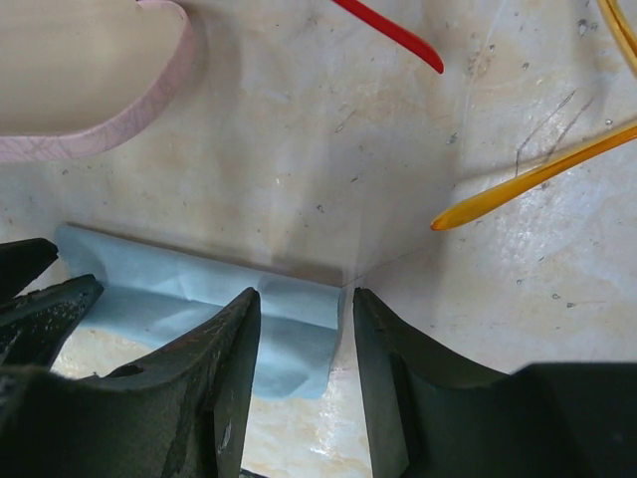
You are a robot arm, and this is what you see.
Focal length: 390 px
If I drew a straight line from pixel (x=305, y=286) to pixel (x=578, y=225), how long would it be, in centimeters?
9.6 cm
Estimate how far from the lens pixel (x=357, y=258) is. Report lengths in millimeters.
146 mm
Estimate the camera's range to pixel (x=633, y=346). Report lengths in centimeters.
12.9 cm
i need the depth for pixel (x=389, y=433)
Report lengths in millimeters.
81 mm
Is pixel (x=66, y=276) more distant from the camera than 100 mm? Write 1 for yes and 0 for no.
1
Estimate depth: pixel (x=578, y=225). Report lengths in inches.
4.8 in
